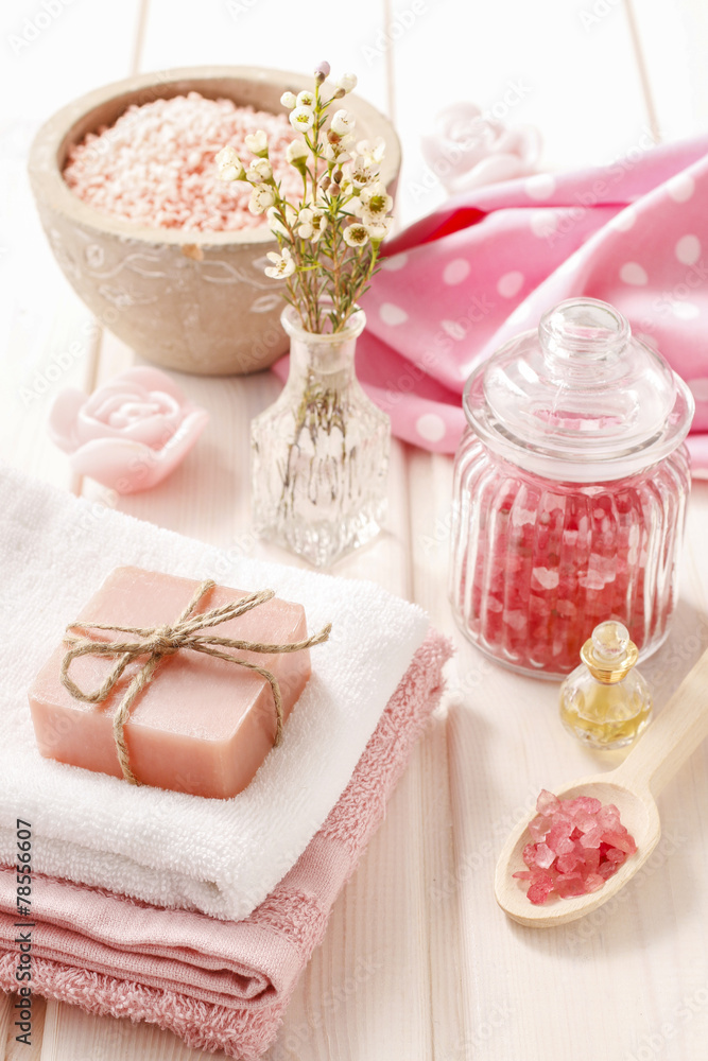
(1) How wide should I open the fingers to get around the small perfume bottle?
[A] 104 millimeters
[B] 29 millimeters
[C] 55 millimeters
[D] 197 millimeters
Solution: B
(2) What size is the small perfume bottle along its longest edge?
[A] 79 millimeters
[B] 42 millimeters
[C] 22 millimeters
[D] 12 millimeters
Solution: B
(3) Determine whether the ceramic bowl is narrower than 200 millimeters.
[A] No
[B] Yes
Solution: B
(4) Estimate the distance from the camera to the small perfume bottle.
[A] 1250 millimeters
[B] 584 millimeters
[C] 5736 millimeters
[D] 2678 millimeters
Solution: B
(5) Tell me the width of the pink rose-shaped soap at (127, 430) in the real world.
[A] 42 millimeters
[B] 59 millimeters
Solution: B
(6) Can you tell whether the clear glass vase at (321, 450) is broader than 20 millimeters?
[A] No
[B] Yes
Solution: B
